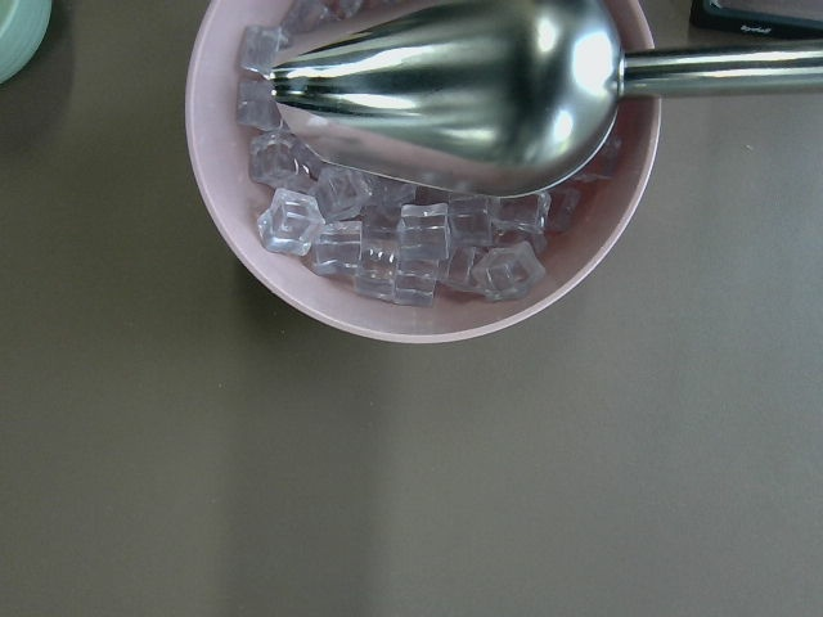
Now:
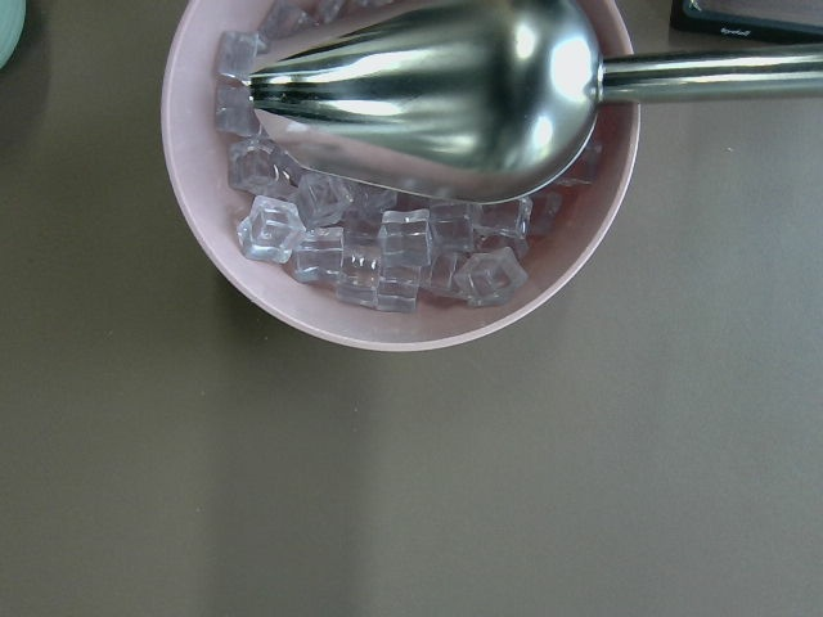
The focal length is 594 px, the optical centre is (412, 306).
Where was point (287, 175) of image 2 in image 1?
[307, 169]
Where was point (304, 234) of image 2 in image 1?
[323, 227]
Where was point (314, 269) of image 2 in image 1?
[332, 262]
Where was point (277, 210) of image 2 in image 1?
[297, 202]
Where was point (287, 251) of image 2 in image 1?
[306, 244]
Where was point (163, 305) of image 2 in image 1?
[183, 297]
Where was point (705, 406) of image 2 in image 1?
[722, 405]
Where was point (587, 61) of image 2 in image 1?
[608, 55]
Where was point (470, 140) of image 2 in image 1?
[490, 134]
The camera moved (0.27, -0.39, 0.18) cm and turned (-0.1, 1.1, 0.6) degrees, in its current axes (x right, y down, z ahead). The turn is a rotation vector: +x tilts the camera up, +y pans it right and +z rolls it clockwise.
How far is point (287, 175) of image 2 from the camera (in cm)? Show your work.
In image 1: (307, 169)
Lens distortion: small
With the camera's turn undone = (307, 169) rotated by (0.1, -1.1, -0.6) degrees = (294, 169)
Disparity in x = 294 - 287 = 7 px, too small to triangulate
Estimated depth ≈ 29.0 cm
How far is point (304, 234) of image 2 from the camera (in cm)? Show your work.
In image 1: (323, 227)
Lens distortion: small
With the camera's turn undone = (323, 227) rotated by (0.1, -1.1, -0.6) degrees = (310, 227)
Disparity in y = 227 - 234 = -7 px, too small to triangulate
Estimated depth ≈ 28.6 cm
